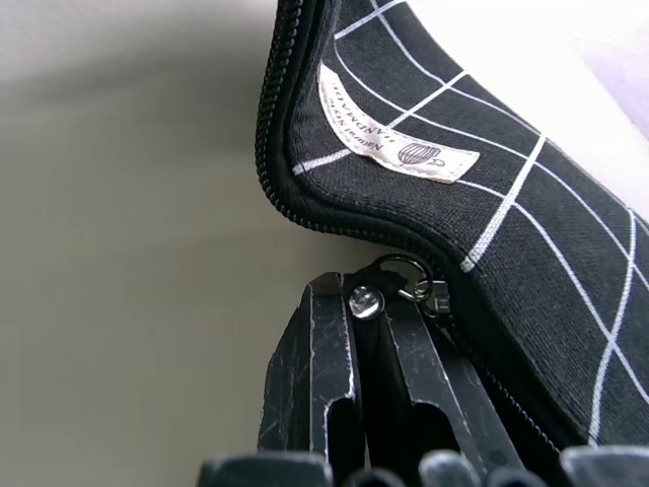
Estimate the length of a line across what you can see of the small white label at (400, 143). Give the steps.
Actual size ≈ 4.1 cm
Edge pixels: (320, 98), (459, 177)
Apparent size = √((459 − 320)² + (177 − 98)²) = 160 px
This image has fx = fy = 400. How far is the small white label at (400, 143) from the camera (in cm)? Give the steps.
Depth = focal length × actual size ÷ apparent size = 400 × 4.1 ÷ 160 = 10.2 cm
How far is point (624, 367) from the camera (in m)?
0.08
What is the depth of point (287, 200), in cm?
8.6
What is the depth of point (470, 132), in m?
0.11
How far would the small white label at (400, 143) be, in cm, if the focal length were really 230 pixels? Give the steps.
Depth = focal length × actual size ÷ apparent size = 230 × 4.1 ÷ 160 = 5.9 cm
